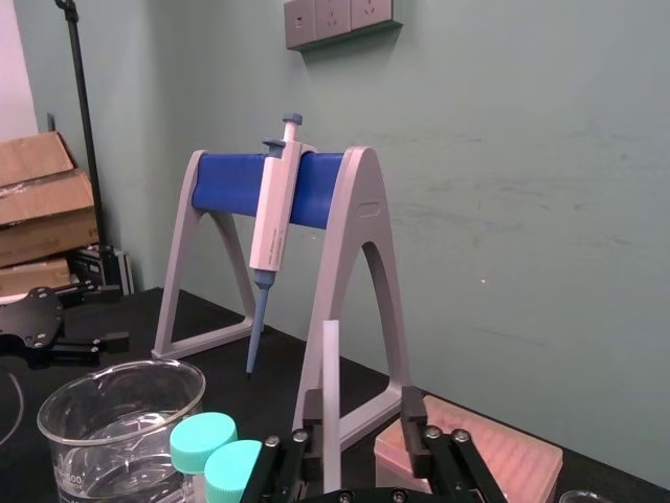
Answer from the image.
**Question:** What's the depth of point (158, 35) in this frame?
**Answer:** The depth is 1.225 m.

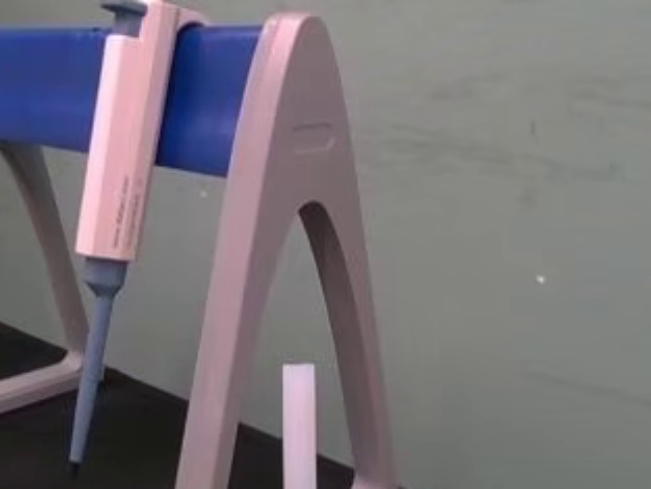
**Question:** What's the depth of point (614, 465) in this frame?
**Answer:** The depth is 0.717 m.

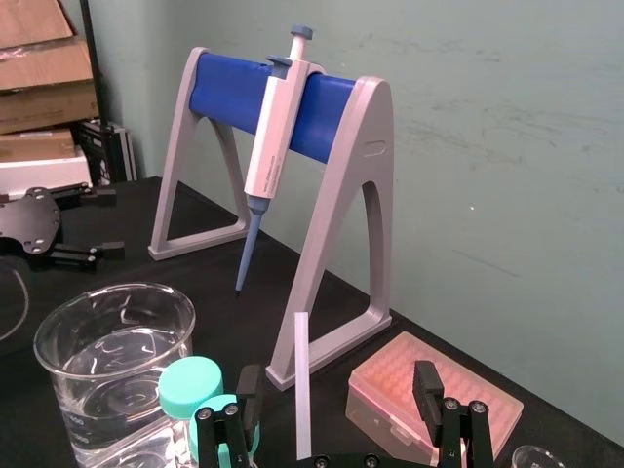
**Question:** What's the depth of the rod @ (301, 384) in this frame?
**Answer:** The depth is 0.189 m.

